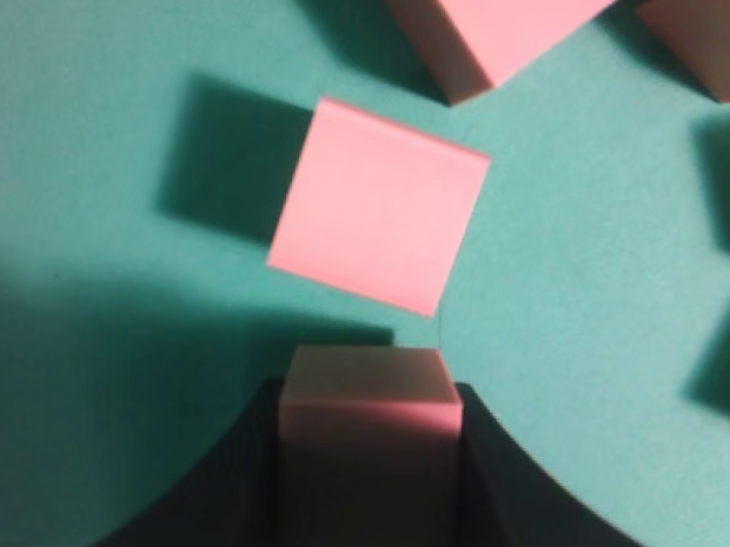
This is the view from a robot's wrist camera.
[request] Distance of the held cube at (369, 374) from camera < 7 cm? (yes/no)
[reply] No
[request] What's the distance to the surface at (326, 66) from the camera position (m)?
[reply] 0.123
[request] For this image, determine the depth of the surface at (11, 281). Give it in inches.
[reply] 5.0
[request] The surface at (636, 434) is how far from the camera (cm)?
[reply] 14.6
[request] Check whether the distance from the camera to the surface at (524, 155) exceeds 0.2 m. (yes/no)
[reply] No
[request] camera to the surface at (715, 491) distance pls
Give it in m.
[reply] 0.148
